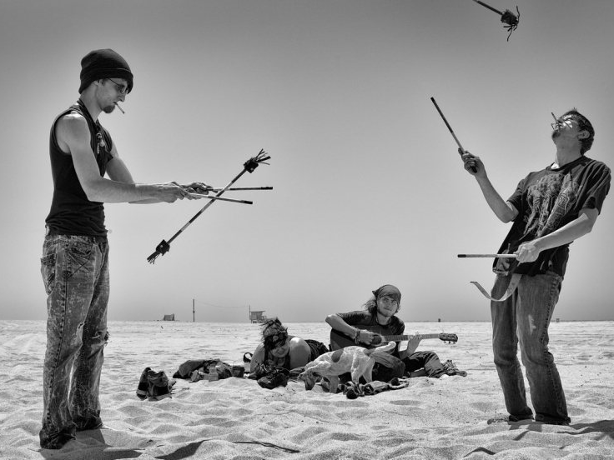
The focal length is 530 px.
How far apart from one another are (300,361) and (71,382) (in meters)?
2.99

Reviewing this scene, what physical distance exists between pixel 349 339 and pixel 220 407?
235 centimetres

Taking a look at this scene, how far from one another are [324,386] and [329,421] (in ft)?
4.51

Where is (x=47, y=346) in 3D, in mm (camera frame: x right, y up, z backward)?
(-1470, -661, -3013)

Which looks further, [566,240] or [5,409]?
[5,409]

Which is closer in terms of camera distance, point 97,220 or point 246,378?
point 97,220

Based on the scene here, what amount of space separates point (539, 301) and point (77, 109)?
3.01m

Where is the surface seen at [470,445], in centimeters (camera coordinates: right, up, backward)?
(89, -118, -289)

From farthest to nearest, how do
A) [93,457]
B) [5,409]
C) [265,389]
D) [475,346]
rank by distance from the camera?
1. [475,346]
2. [265,389]
3. [5,409]
4. [93,457]

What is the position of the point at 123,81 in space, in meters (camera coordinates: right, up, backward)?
(-1.12, 0.91, -3.24)

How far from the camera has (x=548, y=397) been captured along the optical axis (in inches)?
131

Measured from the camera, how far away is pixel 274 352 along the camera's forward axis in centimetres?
620

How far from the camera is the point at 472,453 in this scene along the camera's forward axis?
274 cm

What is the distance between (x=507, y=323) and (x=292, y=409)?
1728 millimetres

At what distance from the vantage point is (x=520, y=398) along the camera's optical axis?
3.52 m

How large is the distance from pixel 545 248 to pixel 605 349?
7555mm

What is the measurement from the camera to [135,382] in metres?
5.72

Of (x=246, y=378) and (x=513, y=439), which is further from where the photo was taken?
(x=246, y=378)

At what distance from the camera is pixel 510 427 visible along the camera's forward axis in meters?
3.29

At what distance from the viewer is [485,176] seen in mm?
3644

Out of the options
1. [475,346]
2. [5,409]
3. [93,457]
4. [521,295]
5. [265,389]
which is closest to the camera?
[93,457]

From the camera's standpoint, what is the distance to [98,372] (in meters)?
3.51

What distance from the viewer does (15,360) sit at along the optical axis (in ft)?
25.8
